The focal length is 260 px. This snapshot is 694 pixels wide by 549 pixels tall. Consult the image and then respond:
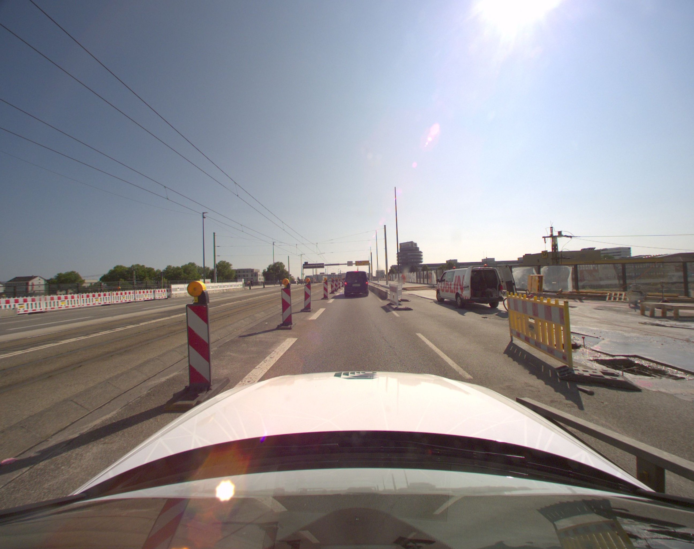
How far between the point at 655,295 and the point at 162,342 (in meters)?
20.7

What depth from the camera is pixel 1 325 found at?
1164 cm

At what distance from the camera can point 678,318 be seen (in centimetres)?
974

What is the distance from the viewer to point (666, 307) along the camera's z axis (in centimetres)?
998

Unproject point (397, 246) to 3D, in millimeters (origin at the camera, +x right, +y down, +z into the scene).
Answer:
(5563, -3181, 31521)

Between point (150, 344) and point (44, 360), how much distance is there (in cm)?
157

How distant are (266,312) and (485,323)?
8.08 metres

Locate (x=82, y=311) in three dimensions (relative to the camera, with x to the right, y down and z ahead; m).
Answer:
(-17.20, 2.43, 16.57)

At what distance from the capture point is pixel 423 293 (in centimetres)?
2321

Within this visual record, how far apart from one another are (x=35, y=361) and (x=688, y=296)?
74.9ft

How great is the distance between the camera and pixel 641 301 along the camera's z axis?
13018mm

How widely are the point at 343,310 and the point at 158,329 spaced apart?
667cm

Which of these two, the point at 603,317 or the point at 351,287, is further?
the point at 351,287

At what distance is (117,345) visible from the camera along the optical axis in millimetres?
5607

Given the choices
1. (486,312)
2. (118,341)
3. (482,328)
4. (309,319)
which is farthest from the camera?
(486,312)

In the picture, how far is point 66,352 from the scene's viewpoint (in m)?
5.31

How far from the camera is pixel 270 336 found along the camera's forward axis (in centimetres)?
717

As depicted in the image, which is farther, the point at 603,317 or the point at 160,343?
the point at 603,317

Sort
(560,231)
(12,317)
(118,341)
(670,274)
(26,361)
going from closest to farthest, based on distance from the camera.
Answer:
(26,361) → (118,341) → (670,274) → (12,317) → (560,231)

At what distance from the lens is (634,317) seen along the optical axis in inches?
394

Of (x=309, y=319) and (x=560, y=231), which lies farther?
(x=560, y=231)

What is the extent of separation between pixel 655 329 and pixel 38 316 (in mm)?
27098

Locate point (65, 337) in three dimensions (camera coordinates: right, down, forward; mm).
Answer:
(-7705, 1706, 6979)
